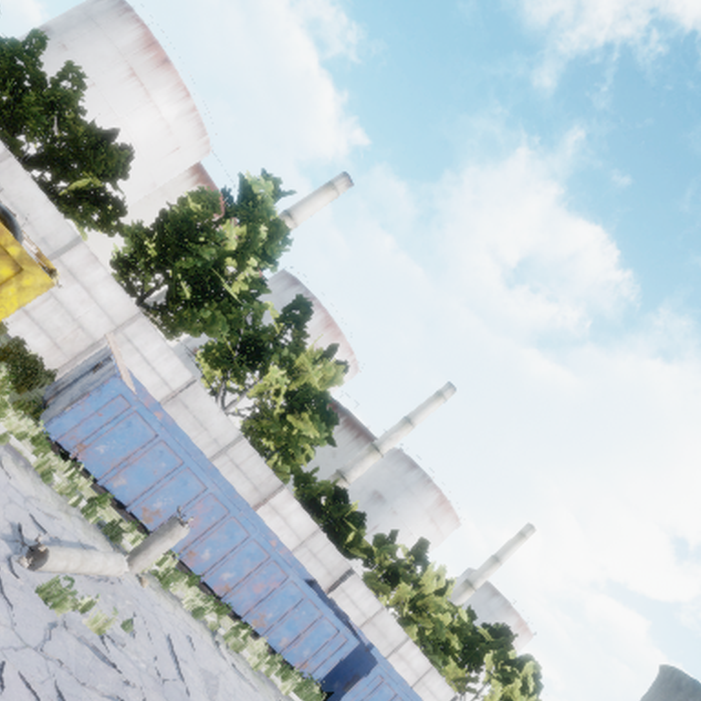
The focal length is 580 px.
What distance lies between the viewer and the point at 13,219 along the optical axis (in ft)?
46.0

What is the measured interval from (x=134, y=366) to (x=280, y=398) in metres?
6.09

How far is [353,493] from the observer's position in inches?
2625

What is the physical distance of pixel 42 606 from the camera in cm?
804

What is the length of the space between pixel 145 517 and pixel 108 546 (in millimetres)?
2817

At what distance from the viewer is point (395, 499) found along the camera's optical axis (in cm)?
6470

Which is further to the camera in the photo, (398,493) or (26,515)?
(398,493)

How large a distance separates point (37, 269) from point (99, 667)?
28.4ft

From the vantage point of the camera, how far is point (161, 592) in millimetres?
13166

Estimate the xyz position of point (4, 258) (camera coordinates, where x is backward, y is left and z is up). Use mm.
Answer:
(-13108, 7152, 1794)

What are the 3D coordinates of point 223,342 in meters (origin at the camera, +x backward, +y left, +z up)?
(-26.47, 5.52, 0.18)

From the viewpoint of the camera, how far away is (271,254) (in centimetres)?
2590

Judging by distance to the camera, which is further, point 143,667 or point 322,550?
point 322,550

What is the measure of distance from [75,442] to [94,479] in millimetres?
1091

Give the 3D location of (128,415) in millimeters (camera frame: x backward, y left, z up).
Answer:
(-14744, 5429, -1693)

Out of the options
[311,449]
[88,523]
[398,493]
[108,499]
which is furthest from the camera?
[398,493]

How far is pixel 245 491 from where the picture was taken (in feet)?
77.5

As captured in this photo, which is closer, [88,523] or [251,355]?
[88,523]

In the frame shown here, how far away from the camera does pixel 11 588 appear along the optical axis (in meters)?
7.75

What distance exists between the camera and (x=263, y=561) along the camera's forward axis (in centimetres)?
1683

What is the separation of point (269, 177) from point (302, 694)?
19254 millimetres

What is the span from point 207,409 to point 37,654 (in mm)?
15521

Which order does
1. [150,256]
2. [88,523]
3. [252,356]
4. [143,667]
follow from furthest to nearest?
[252,356], [150,256], [88,523], [143,667]
